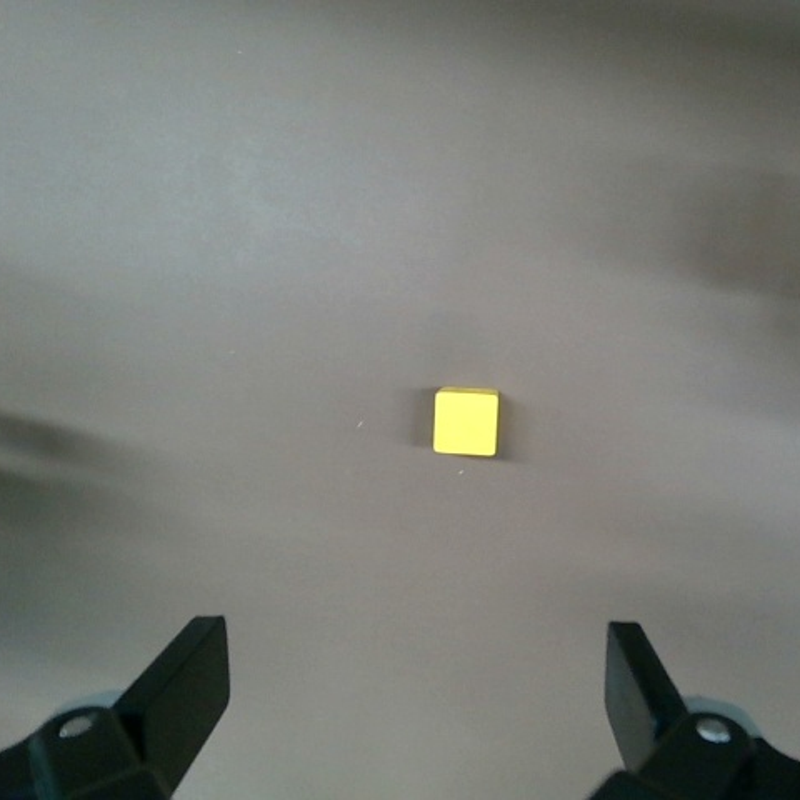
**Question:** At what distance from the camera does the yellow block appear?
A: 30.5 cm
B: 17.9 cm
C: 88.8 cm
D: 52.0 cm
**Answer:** D

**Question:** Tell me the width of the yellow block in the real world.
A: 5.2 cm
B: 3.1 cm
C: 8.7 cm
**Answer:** A

